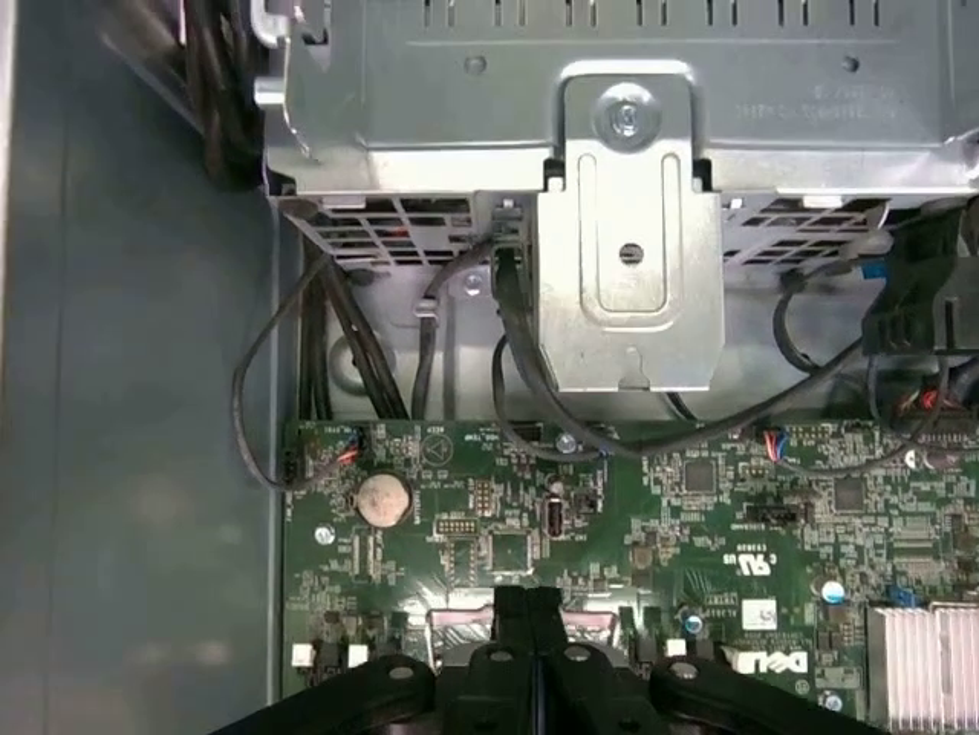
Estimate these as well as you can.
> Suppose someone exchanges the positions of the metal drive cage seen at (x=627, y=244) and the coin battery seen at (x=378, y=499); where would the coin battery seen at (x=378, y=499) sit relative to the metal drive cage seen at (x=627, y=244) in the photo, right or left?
Right.
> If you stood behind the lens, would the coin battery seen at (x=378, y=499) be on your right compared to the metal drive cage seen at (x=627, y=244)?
No.
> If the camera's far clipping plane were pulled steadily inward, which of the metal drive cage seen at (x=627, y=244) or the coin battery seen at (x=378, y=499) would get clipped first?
The coin battery.
